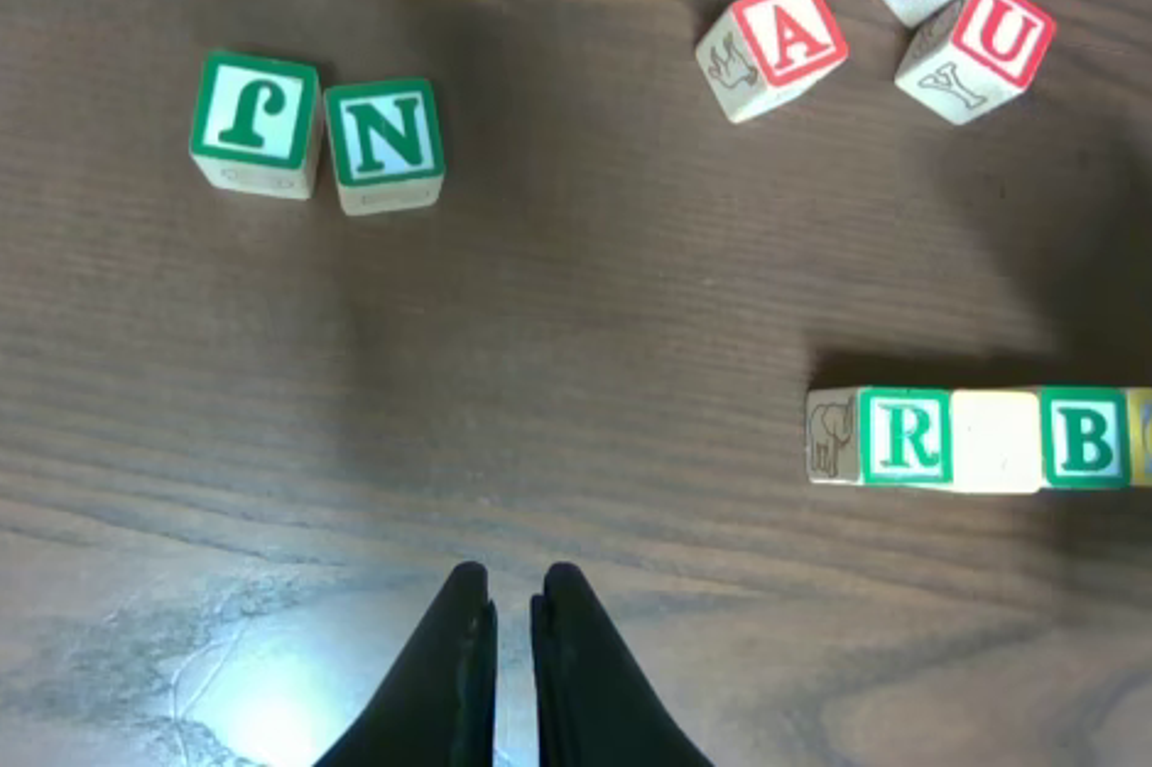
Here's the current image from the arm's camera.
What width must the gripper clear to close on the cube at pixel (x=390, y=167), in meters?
around 0.028 m

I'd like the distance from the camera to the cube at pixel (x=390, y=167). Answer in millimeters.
around 216 mm

